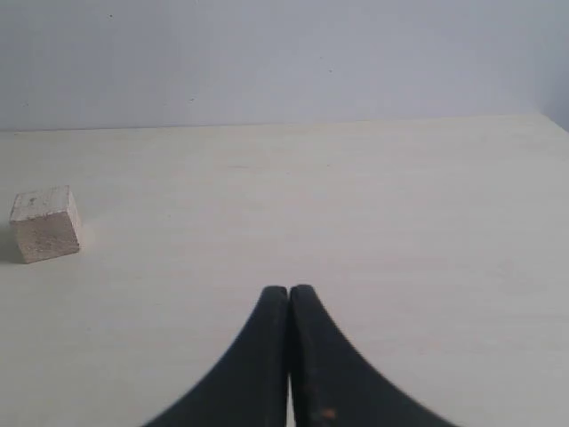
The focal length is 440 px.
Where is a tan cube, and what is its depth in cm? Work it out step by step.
Pixel: (46, 223)
Endpoints: (37, 190), (52, 258)
Size in pixels = sqrt((52 - 37)**2 + (258 - 190)**2) = 70 px
Actual size ~ 6.9 cm
Depth = focal length * actual size / size in pixels = 440 * 6.9 / 70 = 43.4 cm
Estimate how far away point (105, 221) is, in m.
0.485
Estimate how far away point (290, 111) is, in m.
0.684
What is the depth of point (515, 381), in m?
0.312
